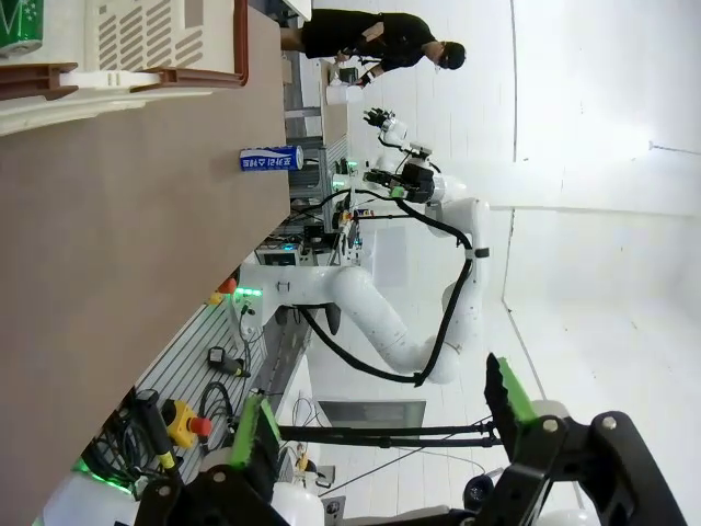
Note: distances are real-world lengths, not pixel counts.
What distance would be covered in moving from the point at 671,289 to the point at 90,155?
18.395ft

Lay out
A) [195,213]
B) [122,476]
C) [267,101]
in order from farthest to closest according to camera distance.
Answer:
[267,101] → [195,213] → [122,476]

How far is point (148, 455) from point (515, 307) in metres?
4.327

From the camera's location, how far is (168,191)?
0.550 meters

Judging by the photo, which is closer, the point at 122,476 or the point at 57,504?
the point at 57,504

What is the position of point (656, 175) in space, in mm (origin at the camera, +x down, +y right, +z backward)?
(-1050, 3438, -3418)

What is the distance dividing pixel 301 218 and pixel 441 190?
1.941 metres

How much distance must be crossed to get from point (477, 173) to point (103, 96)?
4.085m

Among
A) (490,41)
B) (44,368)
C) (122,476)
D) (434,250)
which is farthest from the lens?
(434,250)

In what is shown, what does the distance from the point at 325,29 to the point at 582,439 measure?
8.773ft

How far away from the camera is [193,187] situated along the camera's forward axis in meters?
0.625

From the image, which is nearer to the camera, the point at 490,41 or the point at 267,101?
the point at 267,101

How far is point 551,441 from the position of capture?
83 mm

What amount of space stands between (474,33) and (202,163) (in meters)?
3.745

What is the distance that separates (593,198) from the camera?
371.2 cm

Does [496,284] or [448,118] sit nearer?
[448,118]

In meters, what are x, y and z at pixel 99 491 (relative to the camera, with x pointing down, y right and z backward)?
(0.320, -0.362, -0.425)

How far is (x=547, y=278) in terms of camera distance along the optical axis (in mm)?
4194

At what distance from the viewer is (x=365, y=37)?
2.196 m

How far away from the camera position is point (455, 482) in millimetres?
2449

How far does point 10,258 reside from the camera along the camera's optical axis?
0.267 m

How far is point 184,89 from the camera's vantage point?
0.276 m

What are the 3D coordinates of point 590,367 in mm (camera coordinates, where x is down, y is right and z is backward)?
(931, 2280, -3205)
